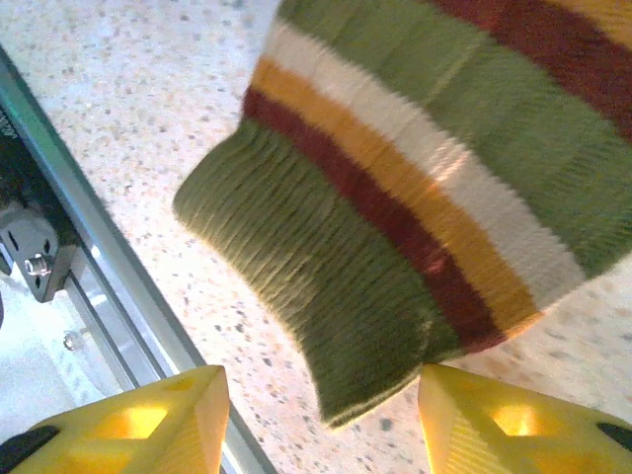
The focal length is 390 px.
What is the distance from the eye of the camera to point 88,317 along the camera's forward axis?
0.23 metres

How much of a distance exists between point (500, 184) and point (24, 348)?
362 millimetres

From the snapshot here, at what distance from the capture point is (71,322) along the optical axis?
0.784ft

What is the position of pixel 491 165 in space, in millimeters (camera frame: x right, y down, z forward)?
(36, -16, 80)

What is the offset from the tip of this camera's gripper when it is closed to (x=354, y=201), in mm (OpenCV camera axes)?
(8, -44, 5)

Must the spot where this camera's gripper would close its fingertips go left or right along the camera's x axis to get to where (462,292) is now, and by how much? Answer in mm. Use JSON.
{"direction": "right", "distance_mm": 32}

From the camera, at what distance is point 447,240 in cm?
8.8

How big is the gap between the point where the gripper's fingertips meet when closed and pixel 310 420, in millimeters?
51

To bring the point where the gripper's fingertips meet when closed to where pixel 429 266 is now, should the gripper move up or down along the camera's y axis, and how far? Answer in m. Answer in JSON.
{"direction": "up", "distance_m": 0.029}

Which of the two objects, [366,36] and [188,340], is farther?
[188,340]

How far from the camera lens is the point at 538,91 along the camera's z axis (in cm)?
7.4

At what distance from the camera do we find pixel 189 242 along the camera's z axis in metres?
0.15

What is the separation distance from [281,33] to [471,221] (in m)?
0.07

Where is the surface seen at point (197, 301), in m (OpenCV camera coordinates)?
(-0.050, 0.025, 0.159)

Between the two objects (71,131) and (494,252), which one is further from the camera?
(71,131)

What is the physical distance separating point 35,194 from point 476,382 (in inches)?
9.45

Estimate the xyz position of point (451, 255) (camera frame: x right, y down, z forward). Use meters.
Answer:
(0.030, 0.003, 0.088)

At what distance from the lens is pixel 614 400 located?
0.08 metres

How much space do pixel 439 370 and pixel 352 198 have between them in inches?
1.78

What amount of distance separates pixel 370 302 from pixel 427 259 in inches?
0.71

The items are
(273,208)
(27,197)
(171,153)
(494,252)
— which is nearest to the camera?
(494,252)

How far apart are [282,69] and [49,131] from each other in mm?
171

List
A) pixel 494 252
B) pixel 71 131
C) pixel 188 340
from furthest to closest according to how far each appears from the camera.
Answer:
pixel 71 131 > pixel 188 340 > pixel 494 252

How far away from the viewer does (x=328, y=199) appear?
10.1 cm

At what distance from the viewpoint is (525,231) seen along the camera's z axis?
3.12 inches

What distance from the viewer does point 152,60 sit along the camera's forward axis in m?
0.14

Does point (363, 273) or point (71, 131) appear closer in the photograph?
point (363, 273)
